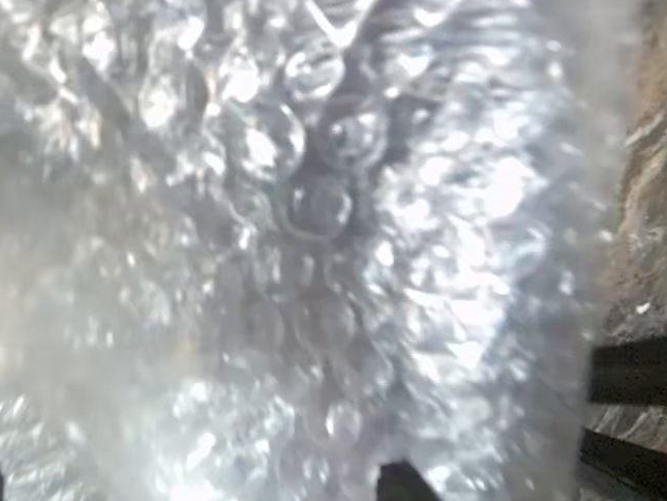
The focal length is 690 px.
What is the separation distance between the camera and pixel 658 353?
174 millimetres

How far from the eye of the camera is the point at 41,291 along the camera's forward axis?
11.7 cm

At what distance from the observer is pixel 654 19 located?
0.225 m

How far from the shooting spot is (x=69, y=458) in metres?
0.137

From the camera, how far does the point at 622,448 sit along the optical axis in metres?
0.198

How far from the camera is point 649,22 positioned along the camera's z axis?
22.3cm

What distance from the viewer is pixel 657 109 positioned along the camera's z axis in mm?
250

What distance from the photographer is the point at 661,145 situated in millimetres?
261

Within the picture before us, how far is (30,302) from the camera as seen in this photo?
0.117 meters
